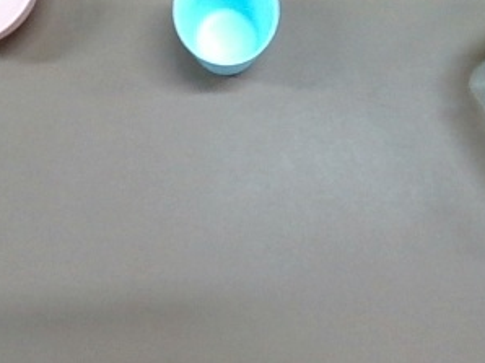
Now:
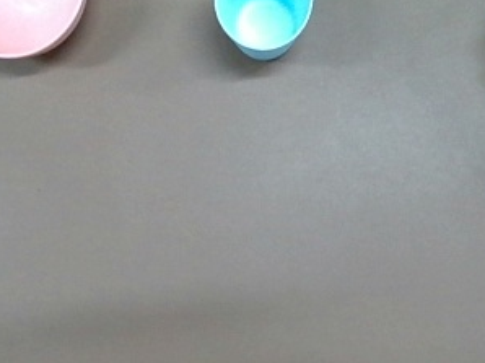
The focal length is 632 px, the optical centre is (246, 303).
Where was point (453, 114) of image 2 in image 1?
[411, 149]
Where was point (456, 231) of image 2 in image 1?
[406, 268]
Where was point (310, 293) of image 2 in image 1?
[252, 320]
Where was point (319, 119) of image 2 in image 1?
[275, 141]
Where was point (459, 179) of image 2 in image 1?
[413, 215]
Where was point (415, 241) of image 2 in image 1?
[364, 275]
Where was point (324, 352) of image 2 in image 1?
out of view
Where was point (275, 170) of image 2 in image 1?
[226, 189]
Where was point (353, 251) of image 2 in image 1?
[301, 280]
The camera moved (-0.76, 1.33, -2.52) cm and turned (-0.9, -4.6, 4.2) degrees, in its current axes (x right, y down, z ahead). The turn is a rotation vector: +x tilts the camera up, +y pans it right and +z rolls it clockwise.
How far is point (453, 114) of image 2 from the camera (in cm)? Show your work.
Match in image 1: (411, 149)
Lens distortion: small
Without the rotation = (411, 149) rotated by (0.9, 4.6, -4.2) degrees = (455, 121)
Parallax in y = 121 - 114 = 7 px, too small to triangulate
Depth ~ 56.2 cm
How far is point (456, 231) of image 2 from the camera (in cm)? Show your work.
Match in image 1: (406, 268)
Lens distortion: small
Without the rotation = (406, 268) rotated by (0.9, 4.6, -4.2) degrees = (458, 243)
Parallax in y = 243 - 231 = 12 px
Pixels from centre = 243 - 303 = -60 px
Depth = (focal length * move down - pixels from centre * move ahead) / parallax = (632 * 1.33 - (-60) * (-2.52)) / 12 = (840.56 - 151.2) / 12 = 689.36 / 12 = 57.4 cm
